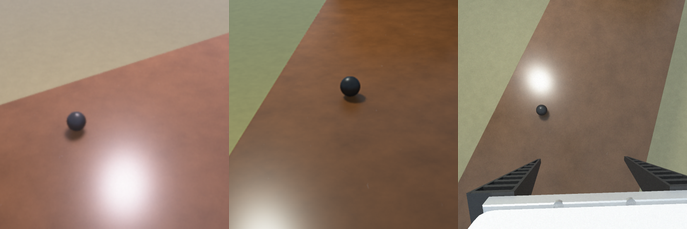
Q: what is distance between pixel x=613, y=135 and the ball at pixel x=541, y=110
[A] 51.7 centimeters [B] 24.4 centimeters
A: [B]
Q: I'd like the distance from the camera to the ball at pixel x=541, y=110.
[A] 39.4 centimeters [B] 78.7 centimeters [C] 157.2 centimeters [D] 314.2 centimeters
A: [A]
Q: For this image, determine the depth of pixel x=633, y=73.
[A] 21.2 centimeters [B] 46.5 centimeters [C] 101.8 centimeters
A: [B]
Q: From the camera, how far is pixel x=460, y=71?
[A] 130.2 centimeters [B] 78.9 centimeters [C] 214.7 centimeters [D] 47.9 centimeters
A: [A]
